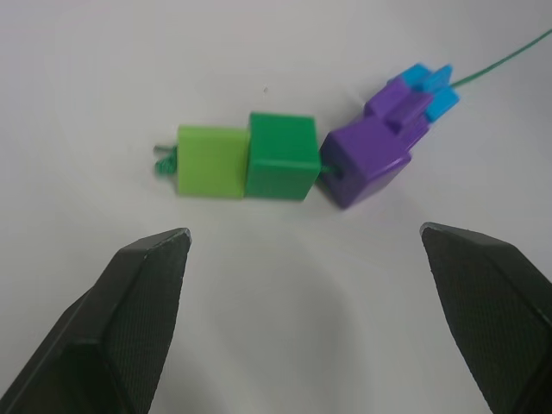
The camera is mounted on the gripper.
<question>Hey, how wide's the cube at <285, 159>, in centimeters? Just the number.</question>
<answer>3.1</answer>
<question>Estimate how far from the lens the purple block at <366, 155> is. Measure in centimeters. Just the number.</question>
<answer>15.2</answer>
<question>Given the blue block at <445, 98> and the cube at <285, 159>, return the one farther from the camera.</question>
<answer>blue block</answer>
